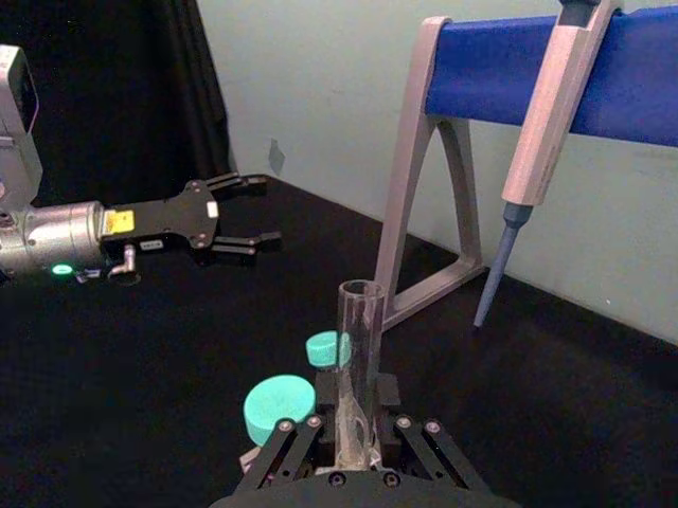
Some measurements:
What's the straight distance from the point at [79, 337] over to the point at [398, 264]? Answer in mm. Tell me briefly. About 348 mm.
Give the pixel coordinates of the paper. I can't find the paper in this picture.
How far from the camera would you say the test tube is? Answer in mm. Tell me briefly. I'd estimate 139 mm.
